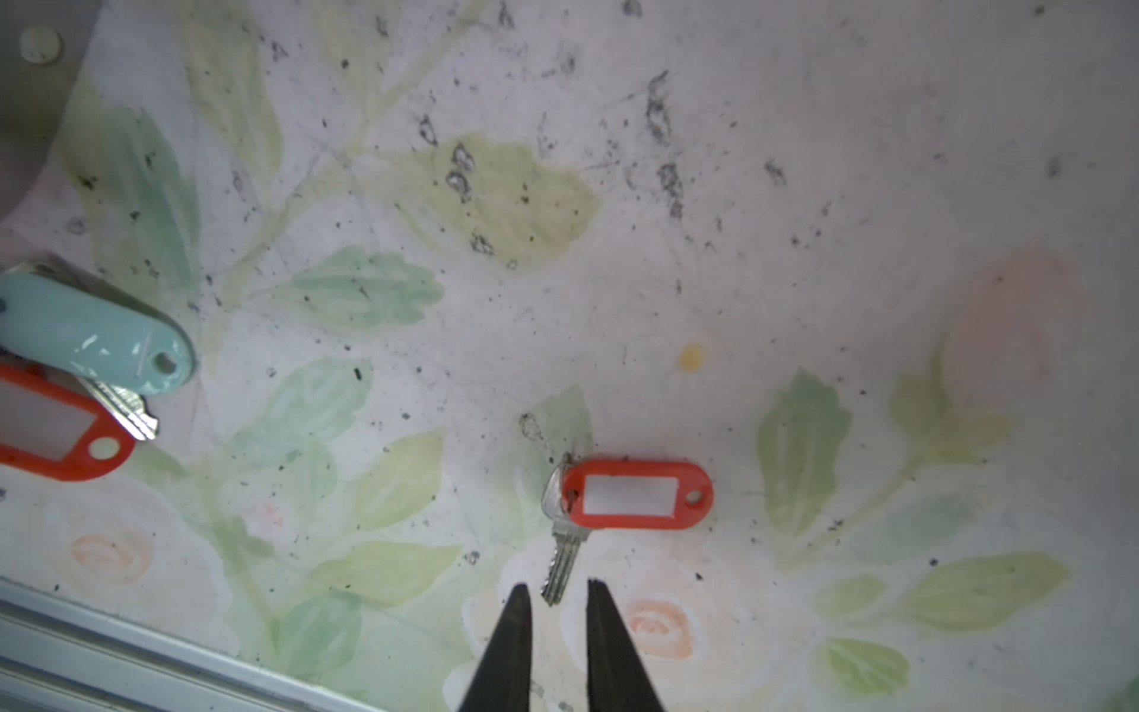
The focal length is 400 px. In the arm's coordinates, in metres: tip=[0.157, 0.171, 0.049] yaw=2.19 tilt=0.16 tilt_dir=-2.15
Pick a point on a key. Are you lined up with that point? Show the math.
Key: pixel (571, 535)
Where the gripper would land: (559, 507)
Gap right in the picture ≈ 0.005 m
Gap up in the picture ≈ -0.012 m
Picture right, in the arm's axes = (cos(yaw), sin(yaw)) = (cos(2.19), sin(2.19)) = (-0.580, 0.814)
Picture up, in the arm's axes = (-sin(yaw), cos(yaw)) = (-0.814, -0.580)
Move = gap right × picture right + gap up × picture up = 0.005 × (-0.580, 0.814) + (-0.012) × (-0.814, -0.580) = (0.007, 0.011) m
Target = tip + move = (0.157, 0.171) + (0.007, 0.011) = (0.164, 0.182) m
Length of the move = √(0.007² + 0.011²) = 0.013 m
Lined up (within 0.02 m)? 0.013 < 0.02, so yes
